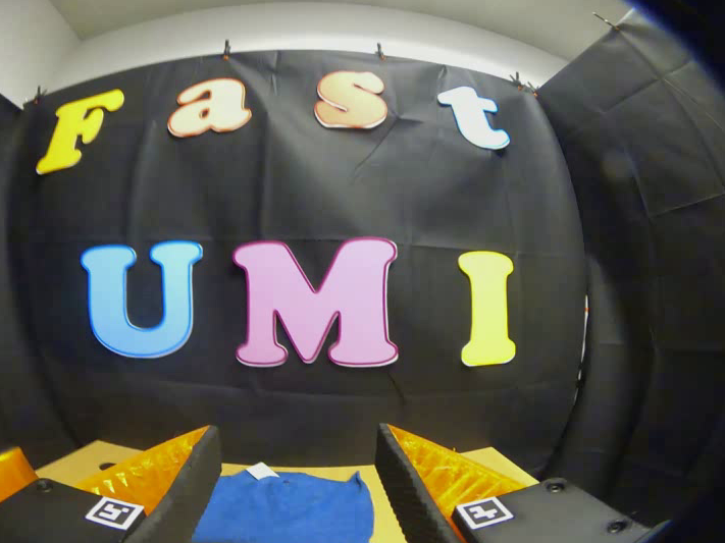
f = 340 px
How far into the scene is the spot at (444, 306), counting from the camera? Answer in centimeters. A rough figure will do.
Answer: 76 cm
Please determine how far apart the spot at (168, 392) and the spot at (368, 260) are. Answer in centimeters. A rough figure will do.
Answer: 61 cm
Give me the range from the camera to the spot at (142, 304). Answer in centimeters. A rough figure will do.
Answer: 65 cm
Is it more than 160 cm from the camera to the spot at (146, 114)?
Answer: Nope
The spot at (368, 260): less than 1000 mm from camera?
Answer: Yep
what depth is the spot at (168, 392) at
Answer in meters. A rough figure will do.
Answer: 0.64 m
